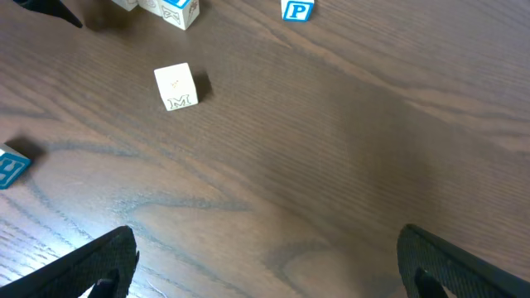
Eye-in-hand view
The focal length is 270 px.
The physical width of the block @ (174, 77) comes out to 0.029 metres.
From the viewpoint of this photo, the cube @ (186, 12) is 0.273 metres away.
